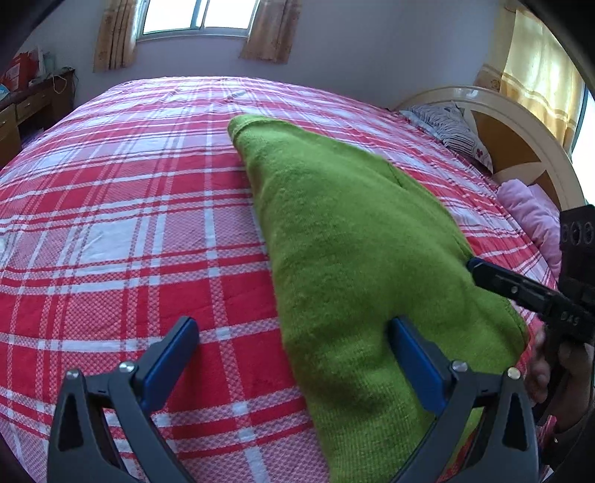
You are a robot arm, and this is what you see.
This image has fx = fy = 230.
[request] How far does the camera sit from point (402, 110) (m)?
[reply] 1.130 metres
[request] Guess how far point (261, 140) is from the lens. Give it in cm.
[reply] 17.8 centimetres
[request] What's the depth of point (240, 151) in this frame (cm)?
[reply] 19.5 centimetres
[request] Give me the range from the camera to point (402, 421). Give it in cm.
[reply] 7.1 centimetres
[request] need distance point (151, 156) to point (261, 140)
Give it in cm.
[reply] 14.0 centimetres
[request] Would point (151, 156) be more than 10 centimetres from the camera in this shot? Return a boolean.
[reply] true
